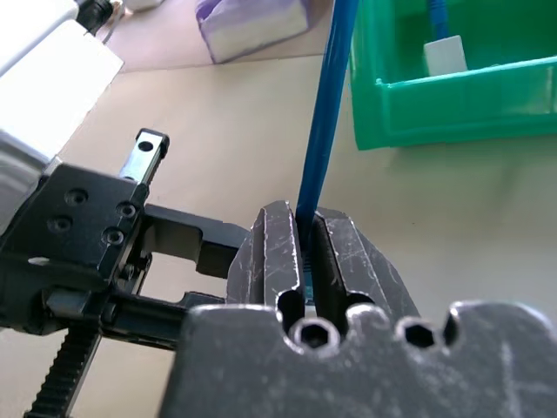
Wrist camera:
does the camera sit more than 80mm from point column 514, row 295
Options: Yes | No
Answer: Yes
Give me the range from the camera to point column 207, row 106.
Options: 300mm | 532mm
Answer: 300mm
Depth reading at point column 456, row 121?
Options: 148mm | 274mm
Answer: 148mm
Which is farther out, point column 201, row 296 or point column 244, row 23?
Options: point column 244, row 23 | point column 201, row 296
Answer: point column 244, row 23
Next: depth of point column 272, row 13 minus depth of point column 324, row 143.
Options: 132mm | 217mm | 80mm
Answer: 217mm
